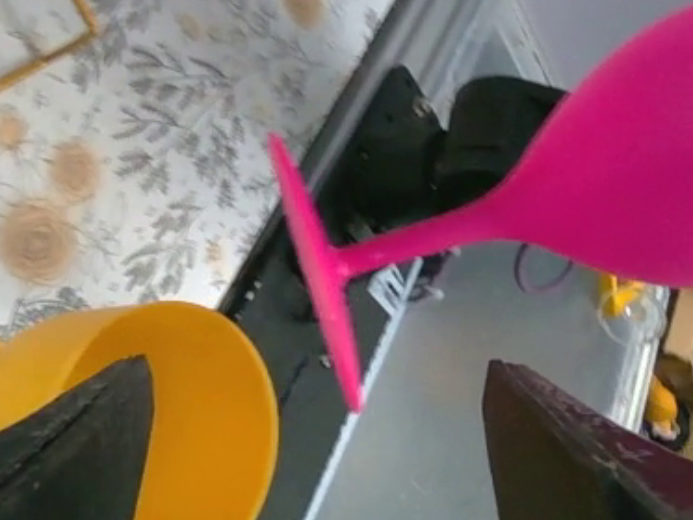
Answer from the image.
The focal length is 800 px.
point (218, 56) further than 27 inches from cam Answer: No.
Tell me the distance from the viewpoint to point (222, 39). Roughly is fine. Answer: 19 inches.
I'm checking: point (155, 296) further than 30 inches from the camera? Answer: No.
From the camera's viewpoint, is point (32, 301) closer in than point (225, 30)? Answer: Yes.
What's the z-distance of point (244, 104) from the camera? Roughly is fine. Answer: 19 inches.
